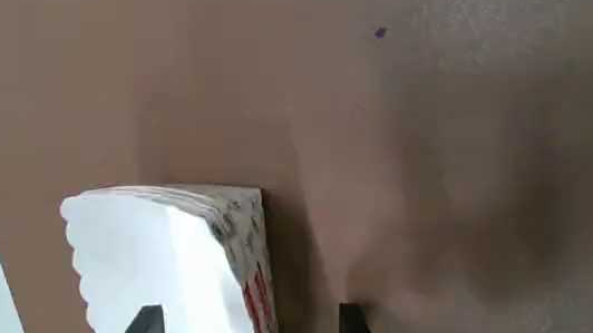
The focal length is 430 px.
How far is the box at pixel (188, 296) displaced sideways from the gripper fingers? Answer: Left by 24 millimetres
Quick one: depth of the box at pixel (188, 296)? Answer: 157 millimetres
on the wrist cam picture how far up or down is the box at pixel (188, 296) from where the fingers aim Answer: Up by 6 millimetres
